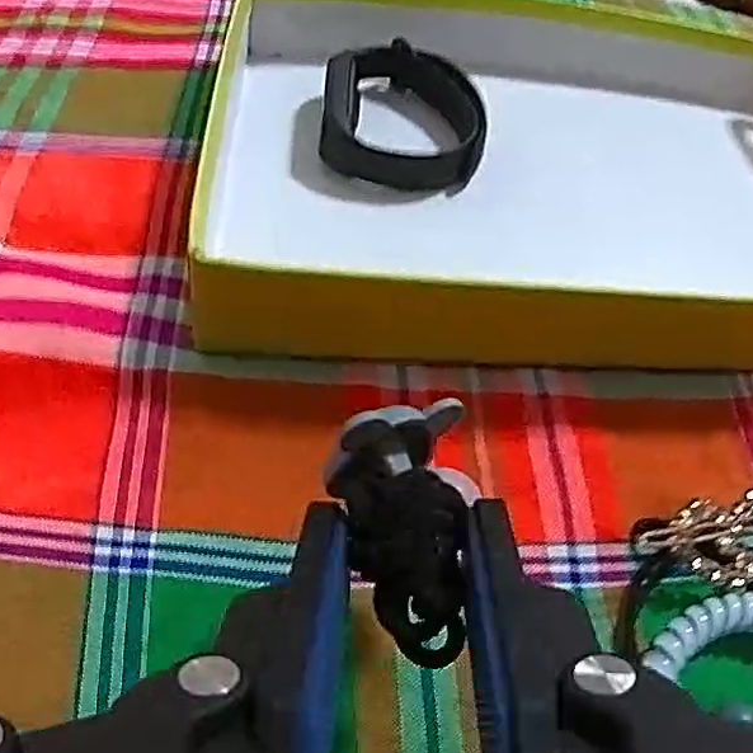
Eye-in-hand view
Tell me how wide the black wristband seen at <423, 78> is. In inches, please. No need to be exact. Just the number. 2
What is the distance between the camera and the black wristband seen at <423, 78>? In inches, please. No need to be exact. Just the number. 10
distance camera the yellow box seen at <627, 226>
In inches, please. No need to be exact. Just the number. 10
